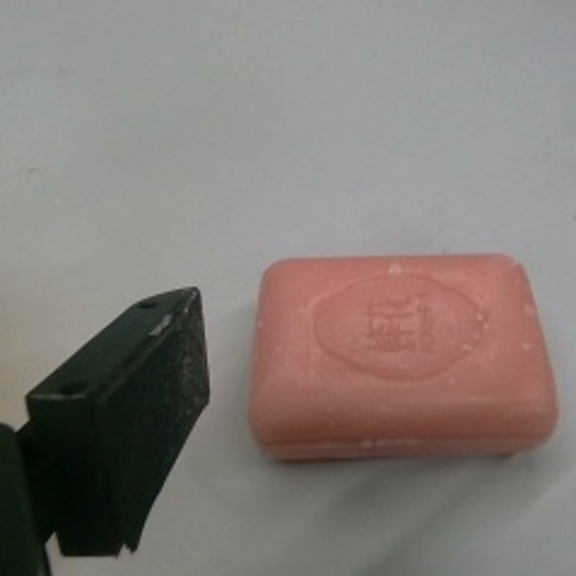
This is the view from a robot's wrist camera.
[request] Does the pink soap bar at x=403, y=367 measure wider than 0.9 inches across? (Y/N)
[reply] Y
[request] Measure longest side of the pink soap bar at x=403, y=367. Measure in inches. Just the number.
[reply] 2.9
